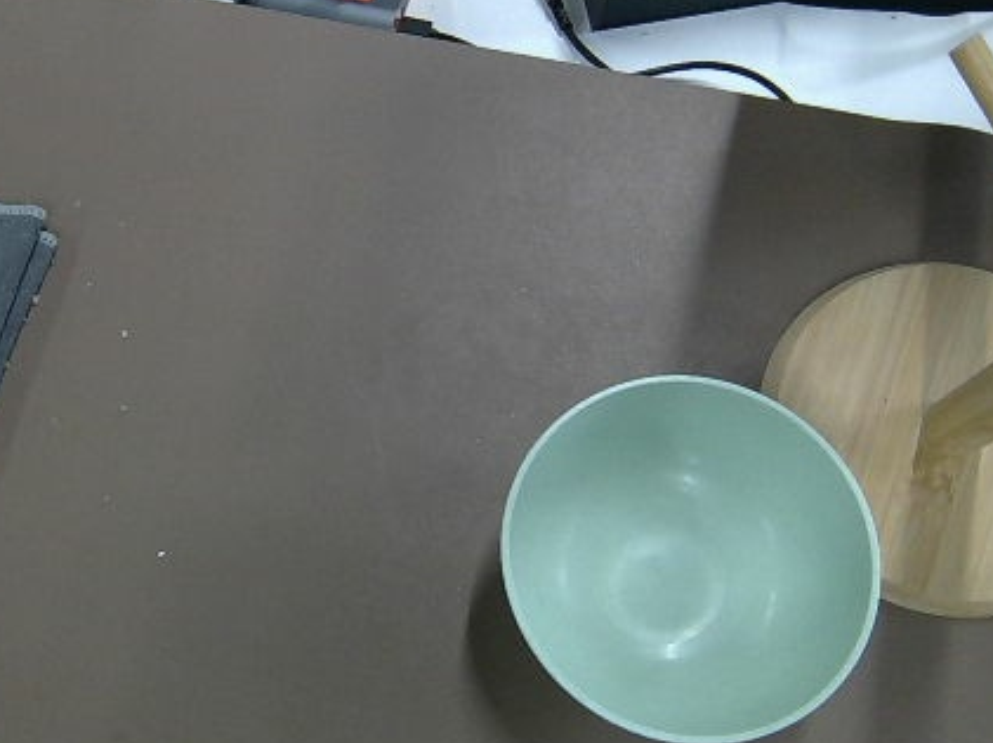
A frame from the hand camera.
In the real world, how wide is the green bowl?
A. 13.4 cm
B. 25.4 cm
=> A
